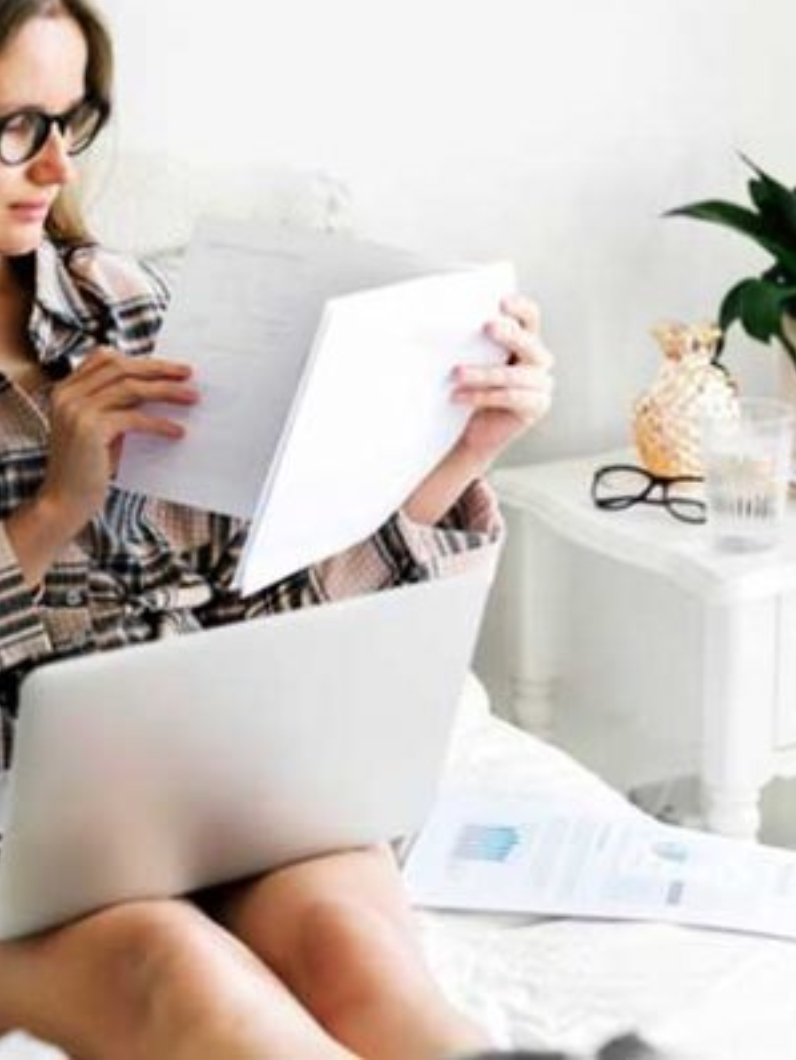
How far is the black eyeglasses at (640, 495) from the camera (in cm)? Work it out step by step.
Opposite edges: (588, 486), (706, 503)
Real size ~ 11.3 cm
Size in the image = sqrt((706 - 588)**2 + (503 - 486)**2) = 119 px
Focal length ~ 2390 px
Depth = focal length * real size / size in the image = 2390 * 11.3 / 119 = 226.9 cm
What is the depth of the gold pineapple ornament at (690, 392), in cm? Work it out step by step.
Opposite edges: (707, 323), (665, 478)
Real size ~ 15.0 cm
Size in the image = sqrt((707 - 665)**2 + (478 - 323)**2) = 161 px
Depth = focal length * real size / size in the image = 2390 * 15.0 / 161 = 222.7 cm
